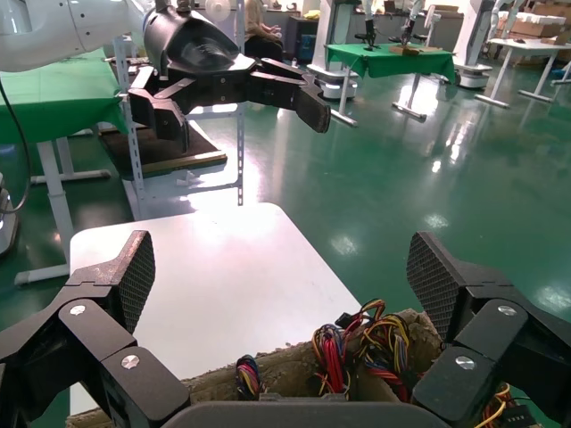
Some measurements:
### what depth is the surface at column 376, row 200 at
Approx. 245.5 centimetres.

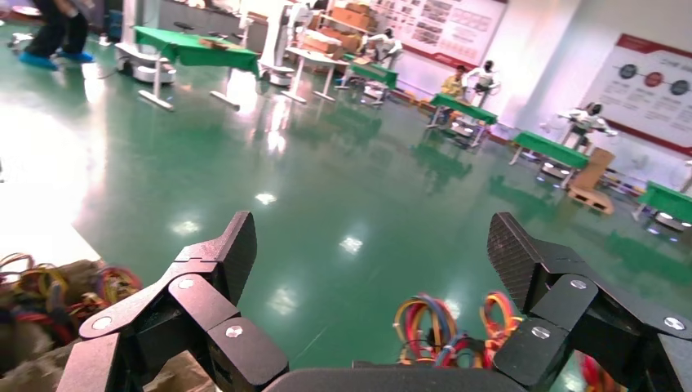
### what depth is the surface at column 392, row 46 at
Approx. 640.9 centimetres.

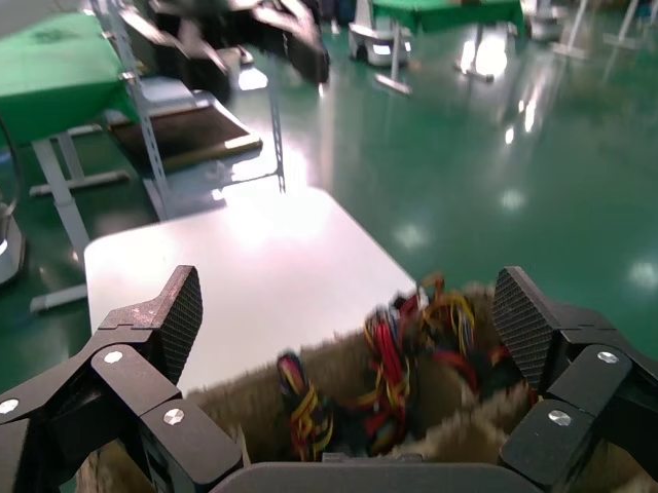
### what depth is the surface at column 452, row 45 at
Approx. 434.3 centimetres.

